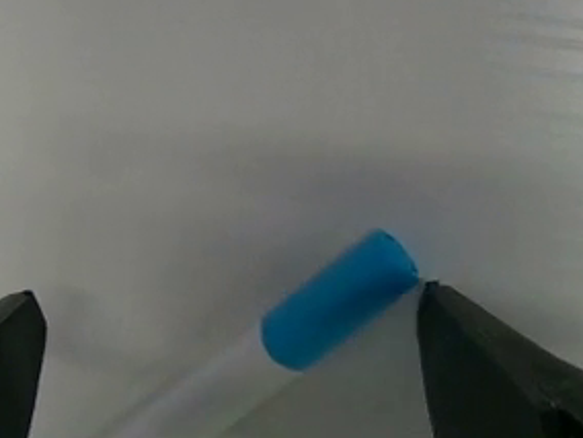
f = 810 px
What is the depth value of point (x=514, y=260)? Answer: 14.8 cm
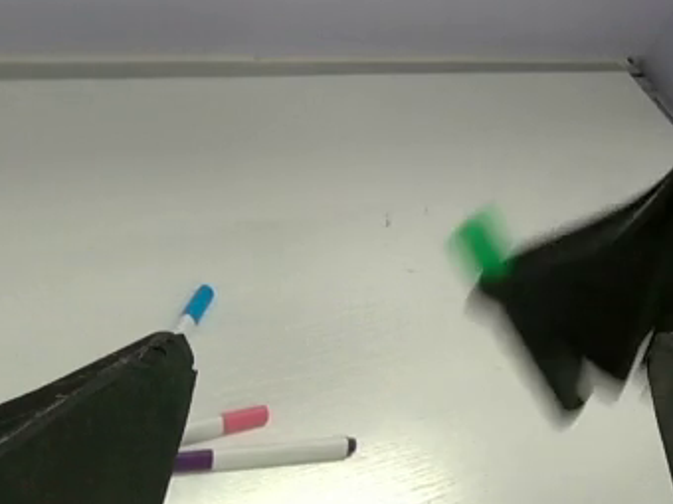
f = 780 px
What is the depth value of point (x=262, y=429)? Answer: 50.4 cm
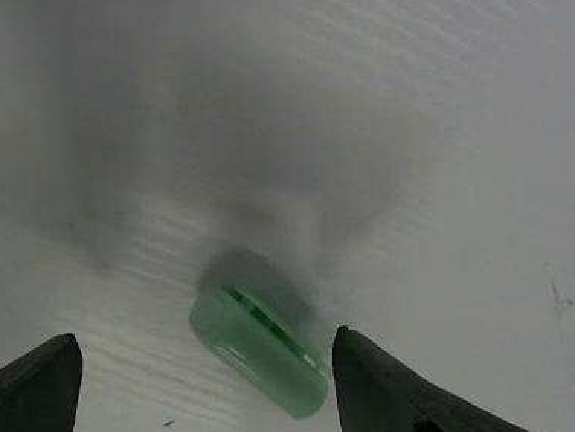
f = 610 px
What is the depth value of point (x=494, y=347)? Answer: 18.0 cm
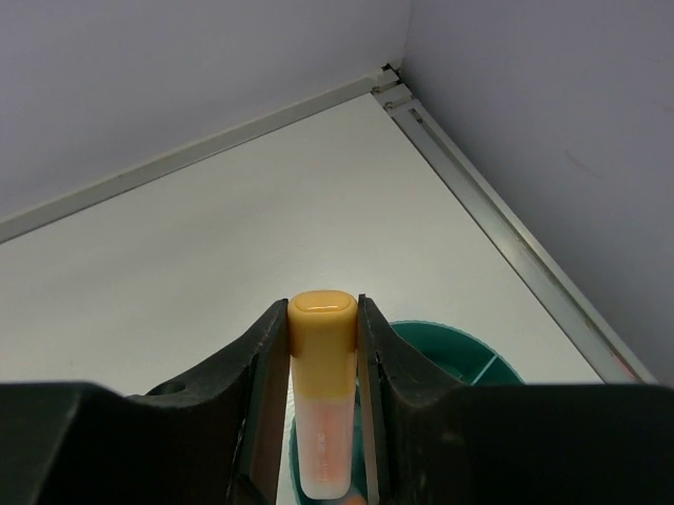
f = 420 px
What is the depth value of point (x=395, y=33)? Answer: 48.5 cm
